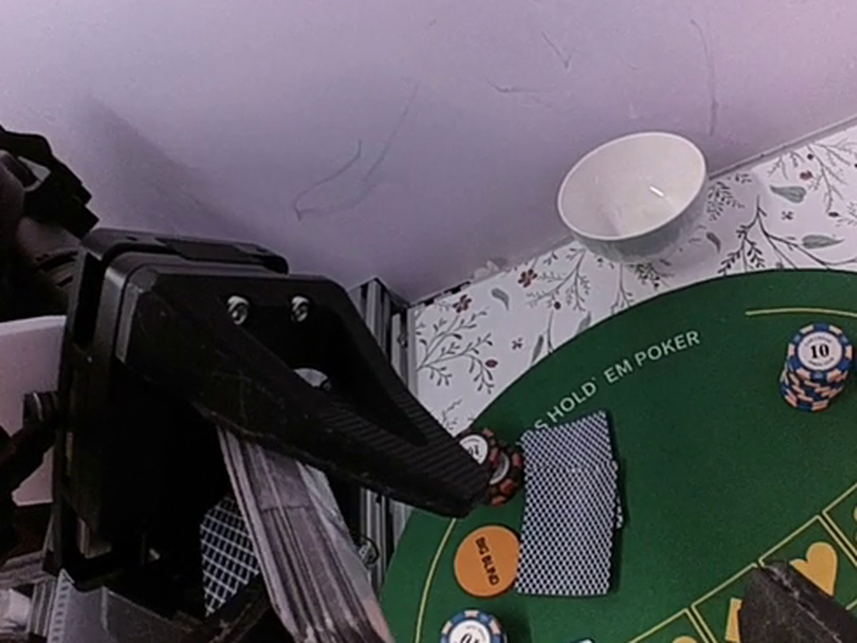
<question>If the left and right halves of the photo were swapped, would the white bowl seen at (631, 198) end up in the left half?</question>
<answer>yes</answer>
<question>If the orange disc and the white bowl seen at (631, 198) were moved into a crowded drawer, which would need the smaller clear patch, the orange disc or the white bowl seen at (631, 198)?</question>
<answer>the orange disc</answer>
